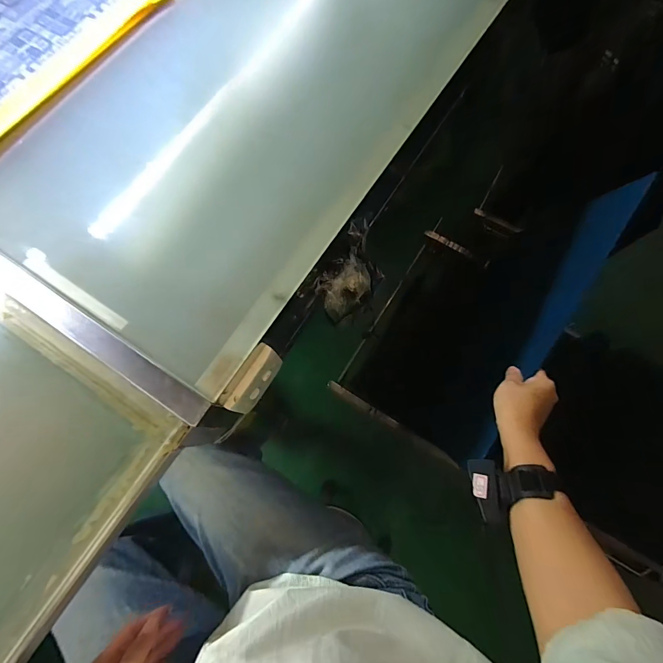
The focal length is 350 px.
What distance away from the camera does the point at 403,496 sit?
1028 millimetres

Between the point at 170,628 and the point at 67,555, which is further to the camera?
the point at 170,628

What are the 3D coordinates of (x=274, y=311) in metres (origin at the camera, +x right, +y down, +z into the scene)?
(-0.065, -0.023, 0.400)

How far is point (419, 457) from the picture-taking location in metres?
1.030

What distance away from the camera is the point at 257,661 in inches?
9.70

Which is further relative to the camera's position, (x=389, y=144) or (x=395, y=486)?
(x=395, y=486)

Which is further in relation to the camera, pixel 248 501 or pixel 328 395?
pixel 328 395

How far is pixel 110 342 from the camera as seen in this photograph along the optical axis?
38.5cm

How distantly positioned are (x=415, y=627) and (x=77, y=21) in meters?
0.861

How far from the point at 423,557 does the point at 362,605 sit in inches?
31.14

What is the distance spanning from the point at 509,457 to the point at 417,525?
699 mm

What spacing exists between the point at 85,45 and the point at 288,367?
75.2 cm

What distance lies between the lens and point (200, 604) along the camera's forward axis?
0.500m

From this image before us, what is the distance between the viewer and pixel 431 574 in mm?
966

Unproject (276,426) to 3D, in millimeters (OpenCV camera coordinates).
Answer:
(-155, 267, 989)

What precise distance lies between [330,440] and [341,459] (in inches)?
2.51

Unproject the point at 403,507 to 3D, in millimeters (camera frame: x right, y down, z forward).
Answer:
(210, 512, 1024)

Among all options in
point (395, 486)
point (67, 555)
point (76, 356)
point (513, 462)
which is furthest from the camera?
point (395, 486)

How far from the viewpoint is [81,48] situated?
0.495 metres

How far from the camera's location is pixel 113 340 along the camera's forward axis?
1.269 feet

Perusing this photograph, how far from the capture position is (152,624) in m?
0.388

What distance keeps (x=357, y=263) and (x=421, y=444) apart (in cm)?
74.6

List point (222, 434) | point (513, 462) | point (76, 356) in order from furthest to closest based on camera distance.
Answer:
point (222, 434) > point (513, 462) > point (76, 356)
